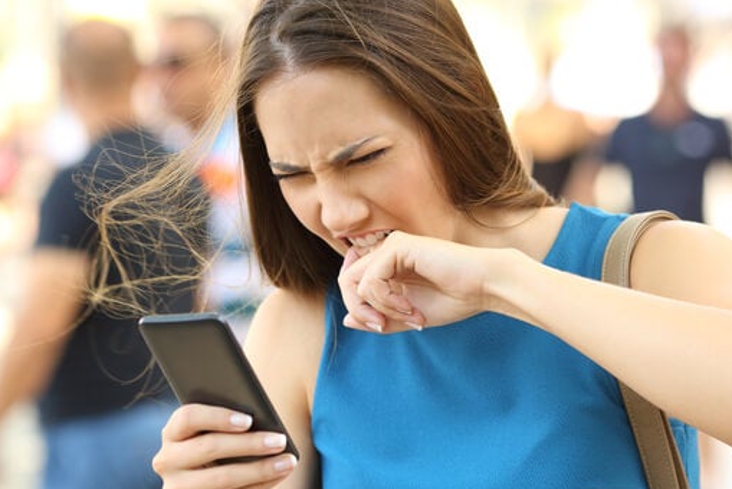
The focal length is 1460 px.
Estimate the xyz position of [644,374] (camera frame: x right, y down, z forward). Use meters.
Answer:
(0.31, 0.15, 1.65)

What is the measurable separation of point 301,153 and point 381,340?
302 mm

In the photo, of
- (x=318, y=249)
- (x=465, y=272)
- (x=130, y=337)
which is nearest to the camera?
(x=465, y=272)

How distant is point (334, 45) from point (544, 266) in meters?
0.42

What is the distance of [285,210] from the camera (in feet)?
6.95

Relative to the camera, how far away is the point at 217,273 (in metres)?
3.37

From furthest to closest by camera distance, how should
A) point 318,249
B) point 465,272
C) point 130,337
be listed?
1. point 130,337
2. point 318,249
3. point 465,272

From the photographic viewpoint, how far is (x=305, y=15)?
1973 mm

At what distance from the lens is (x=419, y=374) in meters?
1.96

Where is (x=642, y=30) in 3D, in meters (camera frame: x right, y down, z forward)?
(5.42, -4.20, 28.84)

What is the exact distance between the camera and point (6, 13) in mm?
32424

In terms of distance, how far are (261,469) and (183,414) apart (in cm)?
12

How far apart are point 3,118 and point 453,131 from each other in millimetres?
19711

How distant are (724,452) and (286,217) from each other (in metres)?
4.74

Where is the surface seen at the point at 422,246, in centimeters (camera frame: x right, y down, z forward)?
(7, 0, 181)

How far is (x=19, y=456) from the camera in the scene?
7607 mm

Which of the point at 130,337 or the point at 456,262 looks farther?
the point at 130,337

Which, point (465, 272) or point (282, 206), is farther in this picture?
point (282, 206)

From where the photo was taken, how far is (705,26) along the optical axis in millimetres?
34278

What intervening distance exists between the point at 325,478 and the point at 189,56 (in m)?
3.37

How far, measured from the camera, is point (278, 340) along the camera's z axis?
2.07 meters

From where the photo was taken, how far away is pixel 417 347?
199 centimetres

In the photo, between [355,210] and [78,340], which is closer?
[355,210]
